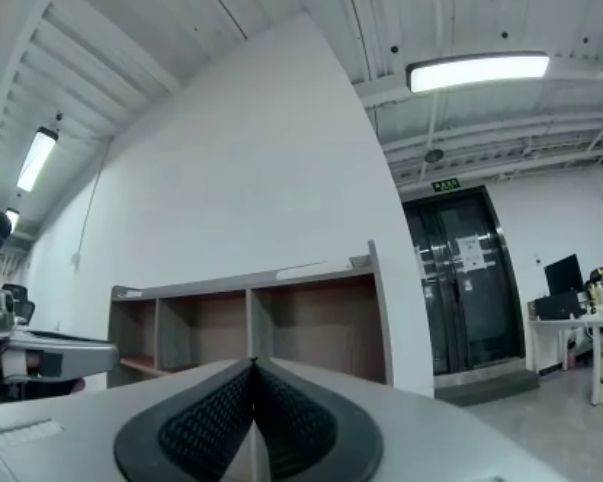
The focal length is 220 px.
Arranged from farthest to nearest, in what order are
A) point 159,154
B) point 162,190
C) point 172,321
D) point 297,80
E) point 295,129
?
point 159,154
point 162,190
point 297,80
point 295,129
point 172,321

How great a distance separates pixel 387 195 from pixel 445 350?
2.96m

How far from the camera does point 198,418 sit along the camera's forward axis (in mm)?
58

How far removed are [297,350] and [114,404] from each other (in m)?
0.49

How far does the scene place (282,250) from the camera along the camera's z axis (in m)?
0.59

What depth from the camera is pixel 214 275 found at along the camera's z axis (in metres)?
0.63

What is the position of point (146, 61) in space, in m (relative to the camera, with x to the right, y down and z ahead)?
(-0.927, -1.194, 0.964)

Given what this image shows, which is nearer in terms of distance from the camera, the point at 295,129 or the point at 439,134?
the point at 295,129

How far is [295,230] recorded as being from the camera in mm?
595

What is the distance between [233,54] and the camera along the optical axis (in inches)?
44.41

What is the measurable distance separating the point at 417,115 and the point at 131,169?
2.52 meters

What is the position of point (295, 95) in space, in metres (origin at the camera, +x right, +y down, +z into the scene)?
(-0.003, -0.565, 0.776)

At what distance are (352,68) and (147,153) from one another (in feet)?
5.43

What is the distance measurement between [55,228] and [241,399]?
330.5cm

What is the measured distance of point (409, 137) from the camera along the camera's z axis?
2.23 m

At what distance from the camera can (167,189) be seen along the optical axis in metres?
0.87

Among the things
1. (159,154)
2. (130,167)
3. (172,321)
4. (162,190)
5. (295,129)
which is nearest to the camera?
(172,321)

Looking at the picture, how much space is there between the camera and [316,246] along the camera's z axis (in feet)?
1.85

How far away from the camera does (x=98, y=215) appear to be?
112.7 centimetres

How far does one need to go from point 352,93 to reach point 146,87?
1738 millimetres

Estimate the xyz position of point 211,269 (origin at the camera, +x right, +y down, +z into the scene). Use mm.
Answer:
(-282, 89, 647)

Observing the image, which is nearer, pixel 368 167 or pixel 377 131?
pixel 368 167
